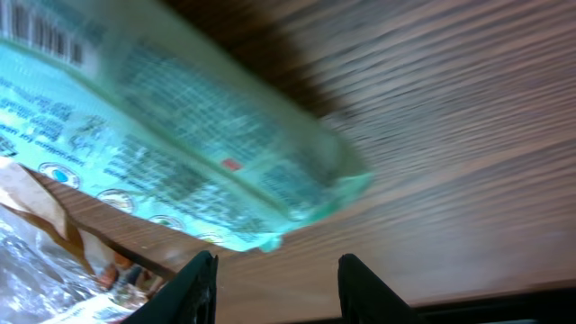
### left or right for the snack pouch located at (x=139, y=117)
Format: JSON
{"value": "left"}

